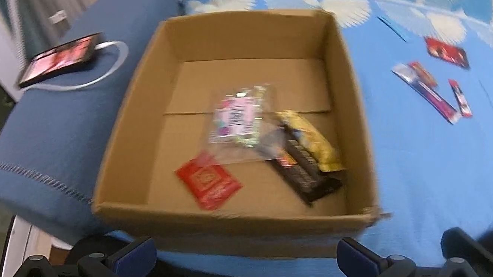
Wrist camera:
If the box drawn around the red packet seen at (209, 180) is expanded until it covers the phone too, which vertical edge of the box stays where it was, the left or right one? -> Right.
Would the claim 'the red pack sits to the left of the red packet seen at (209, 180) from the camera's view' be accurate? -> No.
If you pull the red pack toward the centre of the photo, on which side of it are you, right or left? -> Left.
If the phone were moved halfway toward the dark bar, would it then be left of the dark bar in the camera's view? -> Yes.
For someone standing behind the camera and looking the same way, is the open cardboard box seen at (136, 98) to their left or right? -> Left.
